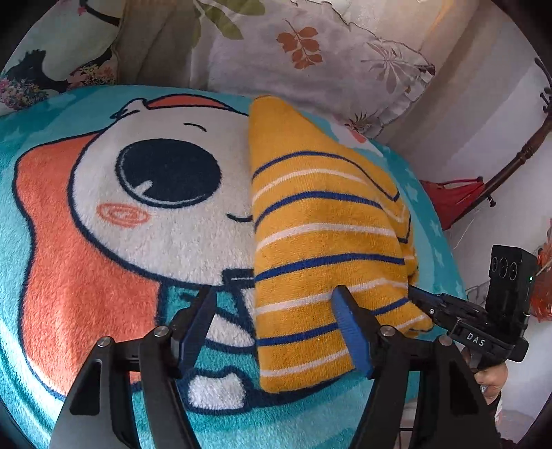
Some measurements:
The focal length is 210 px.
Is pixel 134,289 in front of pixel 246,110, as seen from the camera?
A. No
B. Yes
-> B
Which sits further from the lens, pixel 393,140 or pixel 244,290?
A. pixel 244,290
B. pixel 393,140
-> B
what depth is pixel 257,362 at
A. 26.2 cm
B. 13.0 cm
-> B
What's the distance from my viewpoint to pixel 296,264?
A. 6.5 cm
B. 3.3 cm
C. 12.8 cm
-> C
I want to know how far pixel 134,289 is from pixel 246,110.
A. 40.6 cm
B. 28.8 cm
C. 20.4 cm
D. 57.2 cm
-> B
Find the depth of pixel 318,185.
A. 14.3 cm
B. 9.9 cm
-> A
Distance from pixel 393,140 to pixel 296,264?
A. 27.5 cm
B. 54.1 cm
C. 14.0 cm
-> B
